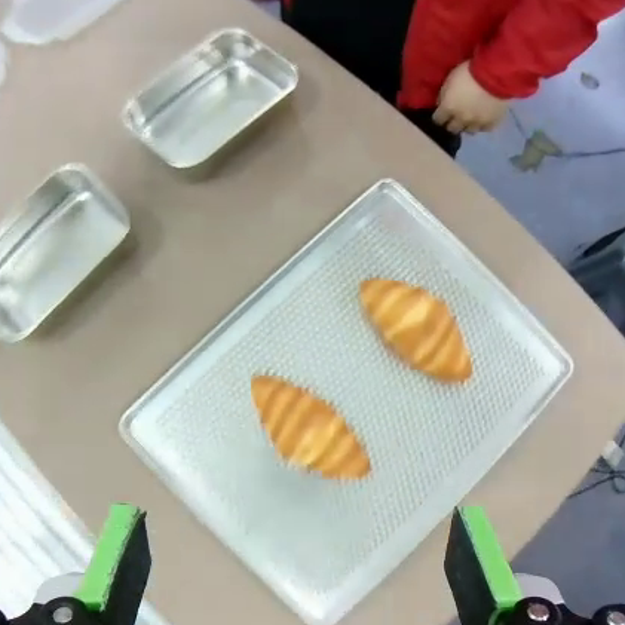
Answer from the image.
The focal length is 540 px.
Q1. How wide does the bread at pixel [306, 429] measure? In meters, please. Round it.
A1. 0.07 meters.

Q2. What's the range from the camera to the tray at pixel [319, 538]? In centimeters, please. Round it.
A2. 54 centimeters.

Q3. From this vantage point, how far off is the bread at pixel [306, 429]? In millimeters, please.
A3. 505 millimeters.

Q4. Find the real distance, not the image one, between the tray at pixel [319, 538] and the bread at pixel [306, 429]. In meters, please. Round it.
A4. 0.12 meters.

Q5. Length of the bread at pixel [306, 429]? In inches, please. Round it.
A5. 6 inches.

